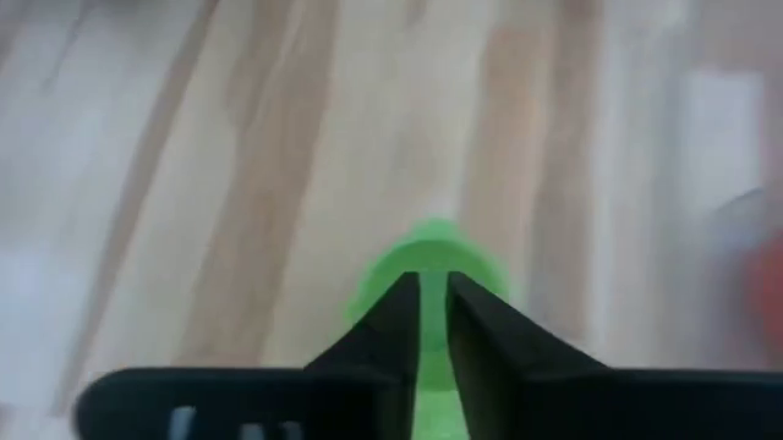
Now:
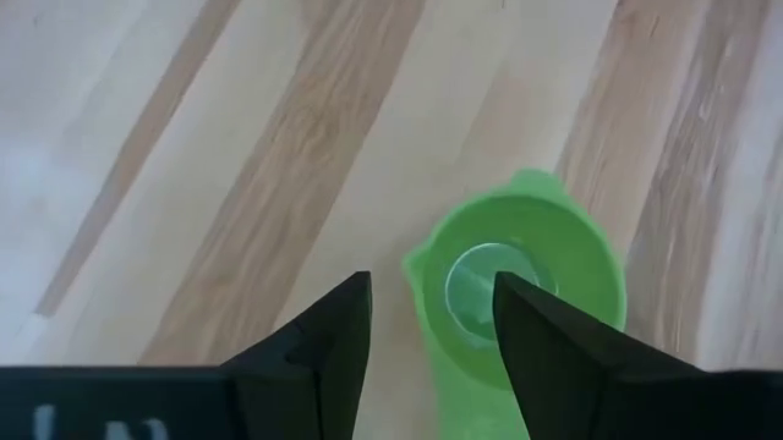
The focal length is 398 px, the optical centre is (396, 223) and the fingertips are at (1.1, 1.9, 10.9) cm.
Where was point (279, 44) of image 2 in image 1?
[215, 144]
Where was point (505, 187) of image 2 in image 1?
[414, 236]
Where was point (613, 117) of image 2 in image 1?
[493, 156]
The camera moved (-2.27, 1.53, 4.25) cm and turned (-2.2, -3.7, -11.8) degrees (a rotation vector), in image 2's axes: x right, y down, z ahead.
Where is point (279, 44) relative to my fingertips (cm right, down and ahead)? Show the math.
Match in image 1: (215, 144)
Lens distortion: small
Corrected for the turn = (215, 144) rotated by (2.2, 3.7, 11.8) degrees = (264, 98)
Parallax in y = 98 − 44 = 54 px
Pixels from centre = 98 − 223 = -125 px
Depth = (focal length × move down − pixels from centre × move ahead) / parallax = (398 × 1.53 − (-125) × 4.25) / 54 = (608.94 − (-531.25)) / 54 = 1140.19 / 54 = 21.1 cm
Right of the camera = (x − centre x) × depth / focal length = (279 − 396) × 21.1 / 398 = -6.2 cm
Down from the camera = (y − centre y) × depth / focal length = (44 − 223) × 21.1 / 398 = -9.5 cm
Offset = (right, down, depth) − fingertips = (-6.2, -9.5, 21.1) − (1.1, 1.9, 10.9) = (-7.3, -11.4, 10.2) cm
Would closing now pinch that exact spot? no
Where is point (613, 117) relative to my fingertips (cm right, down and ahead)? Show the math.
Match in image 1: (493, 156)
Lens distortion: small
Corrected for the turn = (493, 156) rotated by (2.2, 3.7, 11.8) degrees = (535, 163)
Parallax in x = 535 − 613 = -78 px
Pixels from centre = 535 − 396 = 139 px
Depth = (focal length × move right − pixels from centre × move ahead) / parallax = (398 × (-2.27) − 139 × 4.25) / (-78) = (-903.46 − 590.75) / (-78) = -1494.21 / (-78) = 19.2 cm
Right of the camera = (x − centre x) × depth / focal length = (613 − 396) × 19.2 / 398 = 10.5 cm
Down from the camera = (y − centre y) × depth / focal length = (117 − 223) × 19.2 / 398 = -5.1 cm
Offset = (right, down, depth) − fingertips = (10.5, -5.1, 19.2) − (1.1, 1.9, 10.9) = (9.4, -7.0, 8.3) cm
Would closing now pinch that exact spot? no
